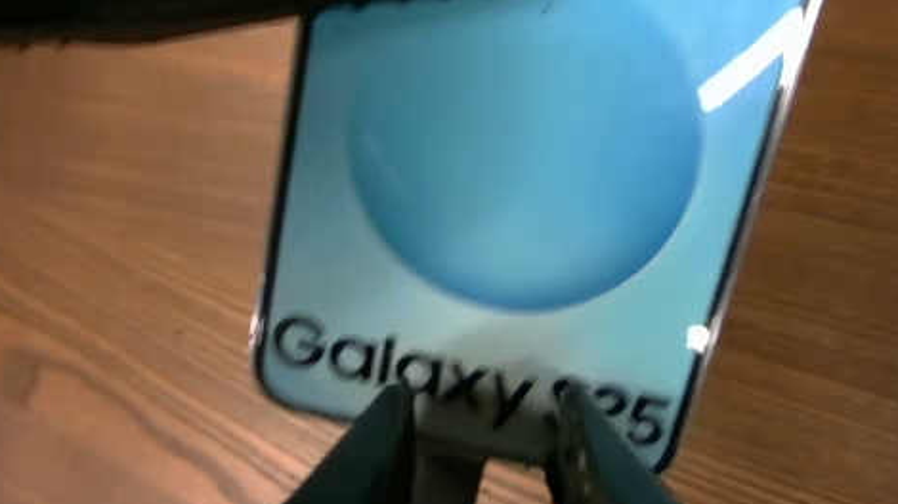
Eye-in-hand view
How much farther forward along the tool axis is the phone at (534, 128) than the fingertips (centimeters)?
1.2 cm.

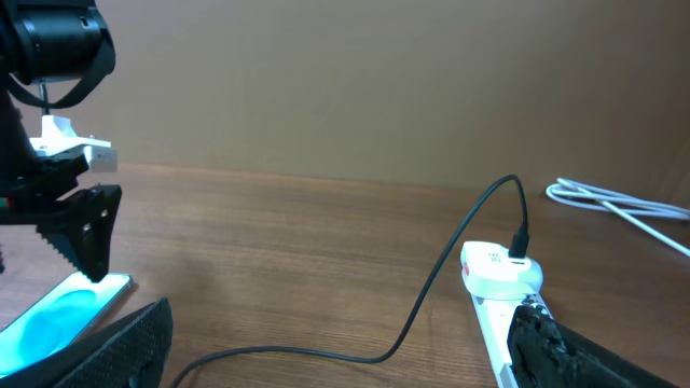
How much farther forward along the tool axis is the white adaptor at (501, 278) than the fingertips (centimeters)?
19.1 cm.

